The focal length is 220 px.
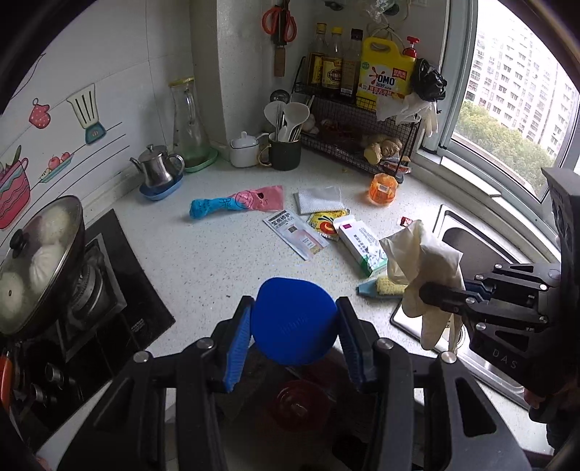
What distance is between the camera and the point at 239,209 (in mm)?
456

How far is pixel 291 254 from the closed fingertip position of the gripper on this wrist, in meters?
0.269

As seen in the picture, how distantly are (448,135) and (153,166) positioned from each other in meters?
0.834

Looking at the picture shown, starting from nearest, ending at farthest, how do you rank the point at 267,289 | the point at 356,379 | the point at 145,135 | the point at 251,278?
the point at 356,379 → the point at 267,289 → the point at 251,278 → the point at 145,135

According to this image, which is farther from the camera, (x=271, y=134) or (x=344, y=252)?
(x=271, y=134)

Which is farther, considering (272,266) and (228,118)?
(228,118)

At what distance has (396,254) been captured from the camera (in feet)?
0.597

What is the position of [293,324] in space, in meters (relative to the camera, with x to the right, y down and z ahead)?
(0.000, 0.040, 0.104)

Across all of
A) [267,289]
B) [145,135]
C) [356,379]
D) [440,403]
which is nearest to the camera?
[440,403]

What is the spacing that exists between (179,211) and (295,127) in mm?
356

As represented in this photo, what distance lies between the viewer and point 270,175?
1.834 ft

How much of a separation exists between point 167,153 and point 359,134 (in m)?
0.534

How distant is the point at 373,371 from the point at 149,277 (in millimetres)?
415

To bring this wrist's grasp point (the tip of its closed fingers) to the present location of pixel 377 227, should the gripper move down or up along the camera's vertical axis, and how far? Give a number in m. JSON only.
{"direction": "up", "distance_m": 0.068}

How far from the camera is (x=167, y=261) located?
0.375m

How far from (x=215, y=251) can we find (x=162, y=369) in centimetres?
35.1

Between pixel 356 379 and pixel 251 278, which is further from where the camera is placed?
pixel 251 278

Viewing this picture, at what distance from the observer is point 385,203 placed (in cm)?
48.9

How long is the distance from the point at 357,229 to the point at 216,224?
0.285 meters

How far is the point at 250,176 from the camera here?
21.80 inches

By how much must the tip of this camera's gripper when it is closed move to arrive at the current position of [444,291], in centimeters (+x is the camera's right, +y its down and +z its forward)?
(11.0, 0.0, 0.0)

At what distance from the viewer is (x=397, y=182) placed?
54.0 cm

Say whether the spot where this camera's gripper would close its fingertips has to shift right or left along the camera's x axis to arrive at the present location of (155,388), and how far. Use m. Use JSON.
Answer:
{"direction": "left", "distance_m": 0.047}

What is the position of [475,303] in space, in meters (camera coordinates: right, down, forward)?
(0.124, 0.041, 0.110)

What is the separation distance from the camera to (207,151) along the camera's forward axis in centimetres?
55.8

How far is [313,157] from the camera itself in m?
0.627

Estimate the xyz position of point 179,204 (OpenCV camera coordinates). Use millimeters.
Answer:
(-277, -94, 479)
